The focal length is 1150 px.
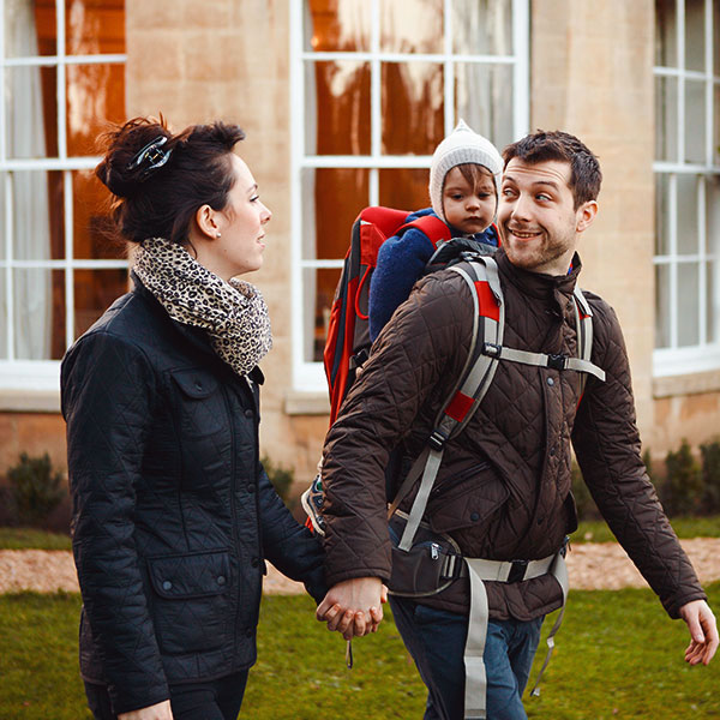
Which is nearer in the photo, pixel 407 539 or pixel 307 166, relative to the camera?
pixel 407 539

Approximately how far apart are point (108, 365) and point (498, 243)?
188cm

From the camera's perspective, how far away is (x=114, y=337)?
2453 millimetres

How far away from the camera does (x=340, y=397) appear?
3.74m

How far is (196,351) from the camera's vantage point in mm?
2600

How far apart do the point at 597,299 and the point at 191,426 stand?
1.25m

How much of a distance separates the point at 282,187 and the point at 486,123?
178 centimetres

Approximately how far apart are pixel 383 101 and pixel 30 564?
4.33 m

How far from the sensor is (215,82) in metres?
8.55

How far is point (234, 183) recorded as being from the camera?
2.70 meters

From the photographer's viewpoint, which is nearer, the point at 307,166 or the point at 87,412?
the point at 87,412

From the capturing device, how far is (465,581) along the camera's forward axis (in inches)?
111

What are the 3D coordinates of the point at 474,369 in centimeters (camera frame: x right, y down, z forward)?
(28, 2, 278)

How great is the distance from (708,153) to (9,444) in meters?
6.72

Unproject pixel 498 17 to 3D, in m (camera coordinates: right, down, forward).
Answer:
(1.10, -2.73, 9.12)

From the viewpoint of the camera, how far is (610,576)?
7.36 m

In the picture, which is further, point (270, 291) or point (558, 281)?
point (270, 291)

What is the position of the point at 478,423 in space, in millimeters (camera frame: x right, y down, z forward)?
(289, 154, 2797)

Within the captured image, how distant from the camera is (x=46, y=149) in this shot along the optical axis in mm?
9336

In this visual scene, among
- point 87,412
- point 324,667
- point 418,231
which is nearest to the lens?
point 87,412

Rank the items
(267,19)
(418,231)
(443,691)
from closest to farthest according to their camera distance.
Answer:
(443,691), (418,231), (267,19)

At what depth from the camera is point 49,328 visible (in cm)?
944

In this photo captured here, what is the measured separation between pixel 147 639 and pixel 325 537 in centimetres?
51
